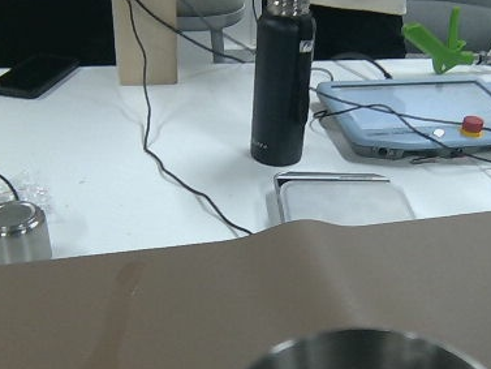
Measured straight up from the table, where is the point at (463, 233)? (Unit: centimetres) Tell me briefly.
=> The point at (463, 233) is 0.0 cm above the table.
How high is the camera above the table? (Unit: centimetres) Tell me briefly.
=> The camera is 28.1 cm above the table.
